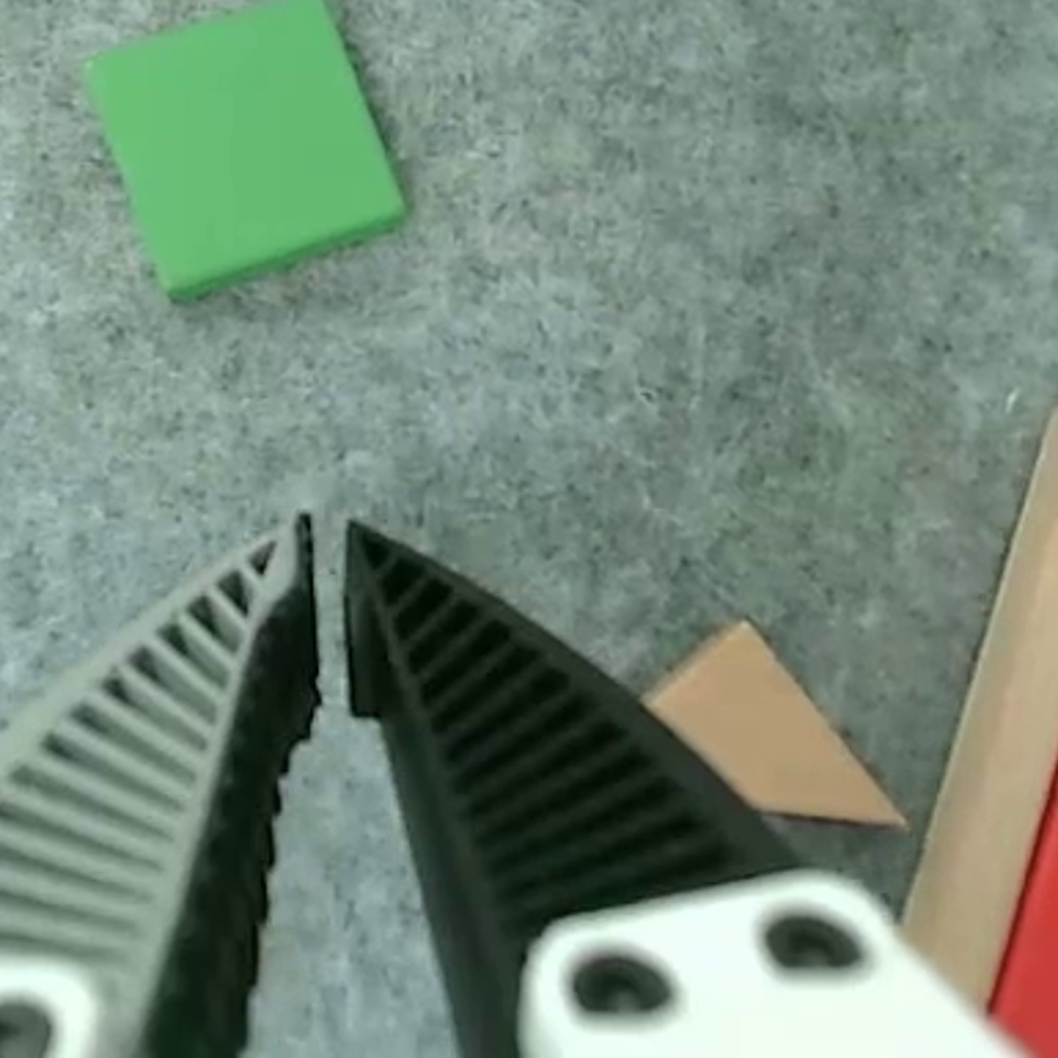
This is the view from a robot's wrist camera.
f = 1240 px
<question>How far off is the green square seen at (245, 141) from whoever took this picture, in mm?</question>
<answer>173 millimeters, roughly.</answer>
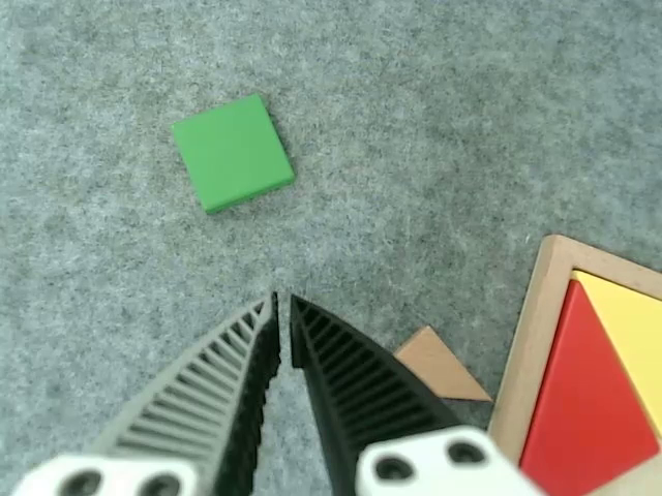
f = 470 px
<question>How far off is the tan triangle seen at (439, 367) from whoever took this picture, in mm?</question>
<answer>167 millimeters, roughly.</answer>
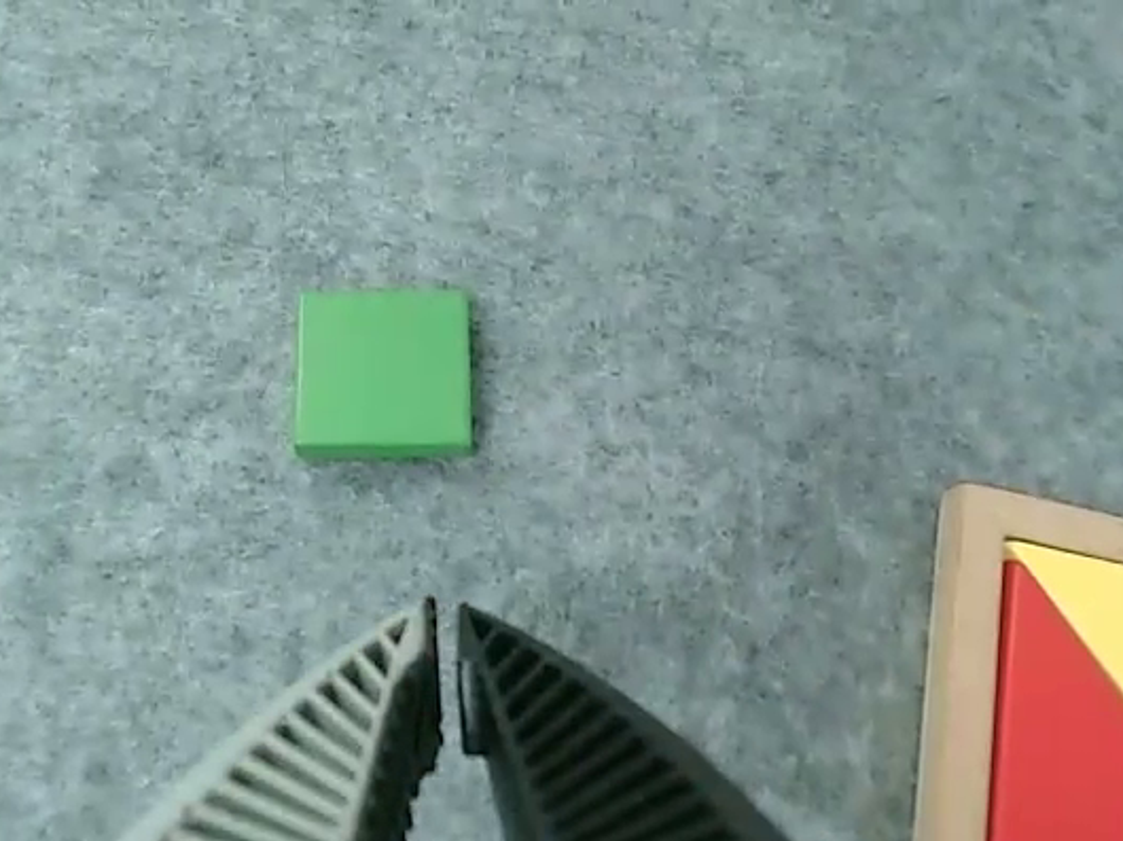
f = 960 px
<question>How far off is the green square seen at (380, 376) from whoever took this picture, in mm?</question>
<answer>191 millimeters, roughly.</answer>
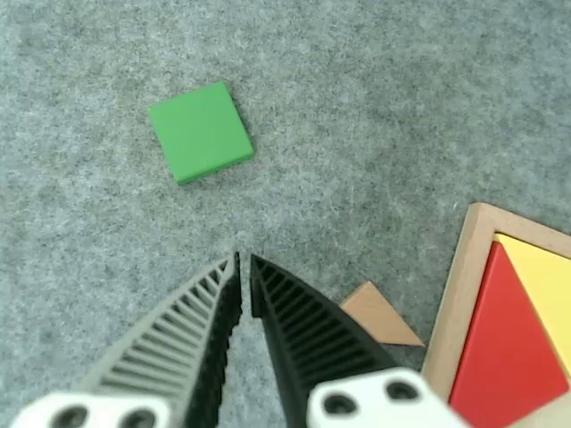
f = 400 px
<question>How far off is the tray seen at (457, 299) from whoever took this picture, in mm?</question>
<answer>166 millimeters, roughly.</answer>
